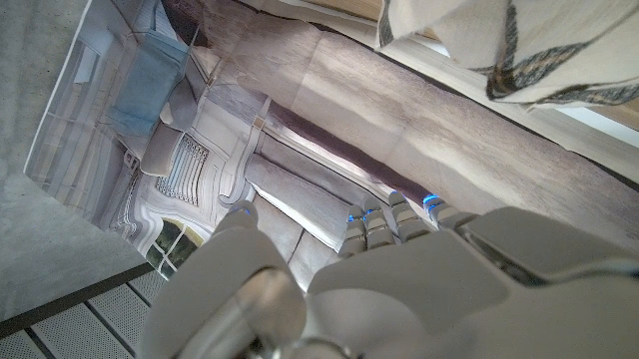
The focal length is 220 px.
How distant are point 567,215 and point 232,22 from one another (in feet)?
2.661

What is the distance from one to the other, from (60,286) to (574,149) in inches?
75.44

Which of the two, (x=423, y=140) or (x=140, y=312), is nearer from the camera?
(x=423, y=140)

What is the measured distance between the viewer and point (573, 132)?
0.349 meters

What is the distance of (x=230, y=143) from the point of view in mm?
552

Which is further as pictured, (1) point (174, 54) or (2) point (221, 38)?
(1) point (174, 54)

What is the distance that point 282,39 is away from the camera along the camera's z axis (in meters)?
0.496

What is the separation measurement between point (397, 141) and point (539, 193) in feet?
0.824

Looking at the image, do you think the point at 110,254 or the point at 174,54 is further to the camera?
the point at 110,254

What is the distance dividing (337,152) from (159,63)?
679 millimetres

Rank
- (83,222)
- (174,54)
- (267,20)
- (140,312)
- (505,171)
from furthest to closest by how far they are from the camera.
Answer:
1. (140,312)
2. (83,222)
3. (174,54)
4. (267,20)
5. (505,171)

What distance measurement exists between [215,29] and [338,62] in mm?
394

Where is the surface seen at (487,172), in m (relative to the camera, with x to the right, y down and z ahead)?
(0.308, -0.031, 0.407)

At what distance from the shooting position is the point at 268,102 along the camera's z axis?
510 millimetres

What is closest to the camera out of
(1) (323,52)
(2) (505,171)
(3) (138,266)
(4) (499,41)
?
(4) (499,41)

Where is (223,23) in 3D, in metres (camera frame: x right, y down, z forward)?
(-0.261, -0.413, 0.594)

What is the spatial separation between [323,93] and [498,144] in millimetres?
339

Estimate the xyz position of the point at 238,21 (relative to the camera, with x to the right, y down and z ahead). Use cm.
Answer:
(-21.4, -40.4, 57.4)

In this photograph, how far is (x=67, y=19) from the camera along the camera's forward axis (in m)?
0.680

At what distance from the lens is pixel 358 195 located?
520mm

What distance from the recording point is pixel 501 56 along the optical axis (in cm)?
15.0

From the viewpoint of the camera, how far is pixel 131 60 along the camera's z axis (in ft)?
2.451

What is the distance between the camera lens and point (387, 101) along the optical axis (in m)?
0.442
